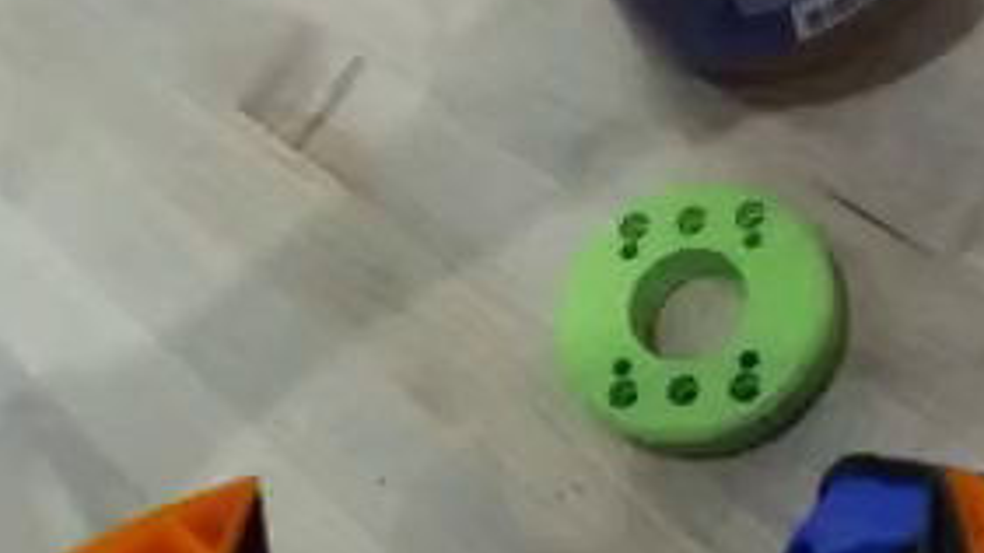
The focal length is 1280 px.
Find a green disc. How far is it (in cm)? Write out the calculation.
Position in the image: (705, 404)
Edges: (562, 320), (842, 320)
Span in the image = 842 − 562 = 280 px
Real span ≈ 8.8 cm
Depth = focal length × real span ÷ span in the image = 1280 × 8.8 ÷ 280 = 40.2 cm
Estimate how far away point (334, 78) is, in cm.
50.7
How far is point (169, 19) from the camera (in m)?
0.553
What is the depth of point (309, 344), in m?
0.470
